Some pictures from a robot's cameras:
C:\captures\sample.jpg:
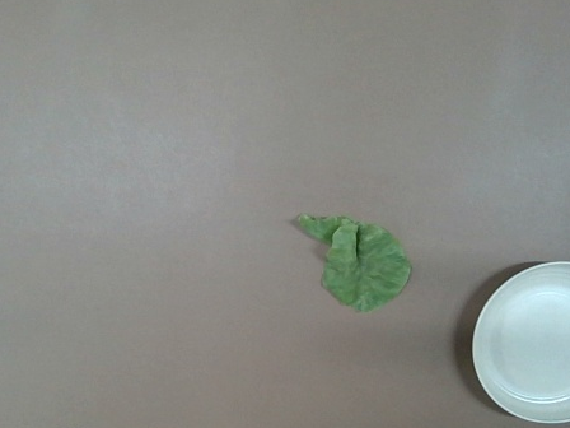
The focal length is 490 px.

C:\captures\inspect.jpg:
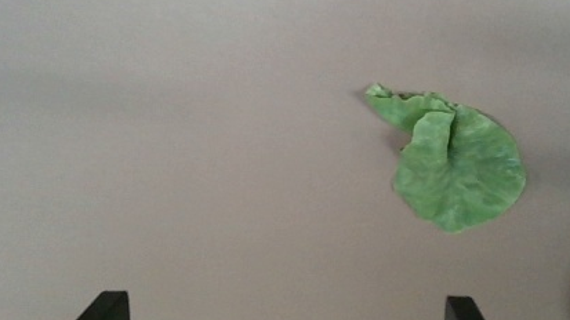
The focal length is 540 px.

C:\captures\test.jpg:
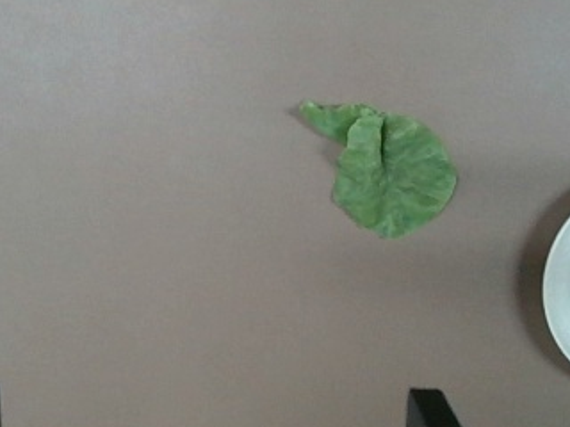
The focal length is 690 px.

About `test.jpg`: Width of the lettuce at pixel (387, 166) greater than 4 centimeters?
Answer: yes
